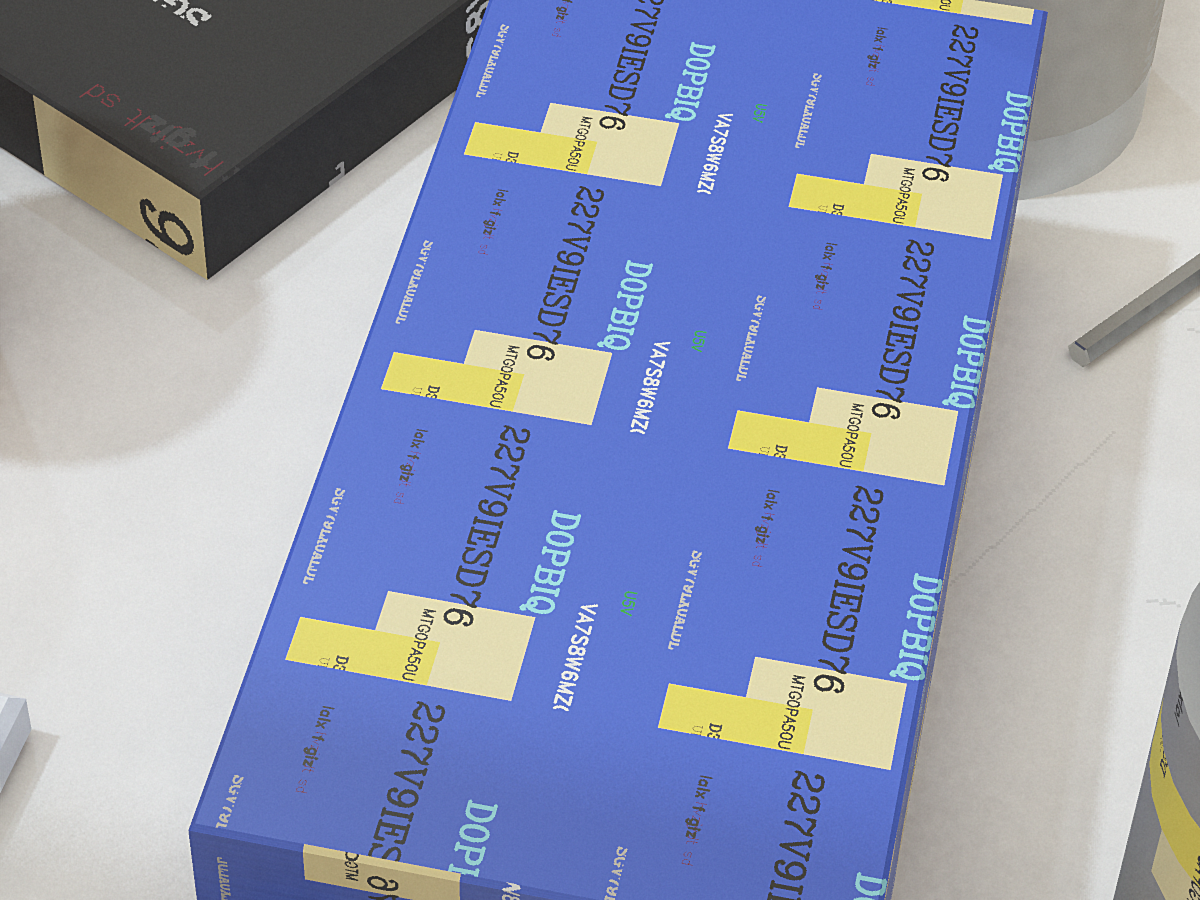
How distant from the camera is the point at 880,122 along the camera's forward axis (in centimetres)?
53.9

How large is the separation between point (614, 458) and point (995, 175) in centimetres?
8.9

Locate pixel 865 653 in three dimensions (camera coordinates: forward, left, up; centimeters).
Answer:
(46.4, -3.8, -2.9)

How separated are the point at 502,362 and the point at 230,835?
9.5 cm

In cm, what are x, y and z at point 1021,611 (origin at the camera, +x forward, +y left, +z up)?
(54.7, -7.1, -2.7)

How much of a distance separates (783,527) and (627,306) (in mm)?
50

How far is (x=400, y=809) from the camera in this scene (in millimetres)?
444

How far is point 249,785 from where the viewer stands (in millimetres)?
446

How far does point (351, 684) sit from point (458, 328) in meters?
0.071

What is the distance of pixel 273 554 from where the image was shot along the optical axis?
55.2 centimetres

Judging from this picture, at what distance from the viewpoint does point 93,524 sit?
55.5 cm

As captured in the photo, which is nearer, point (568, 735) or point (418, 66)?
point (568, 735)

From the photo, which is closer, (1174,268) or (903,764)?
(903,764)

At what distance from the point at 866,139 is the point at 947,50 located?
0.089 ft

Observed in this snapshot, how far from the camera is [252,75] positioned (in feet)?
1.969

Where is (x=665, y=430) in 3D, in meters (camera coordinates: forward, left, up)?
(0.492, -0.010, 0.003)

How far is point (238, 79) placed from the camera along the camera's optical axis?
59.9 centimetres

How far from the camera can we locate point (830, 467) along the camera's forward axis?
48.8 centimetres

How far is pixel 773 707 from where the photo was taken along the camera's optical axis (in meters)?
0.457
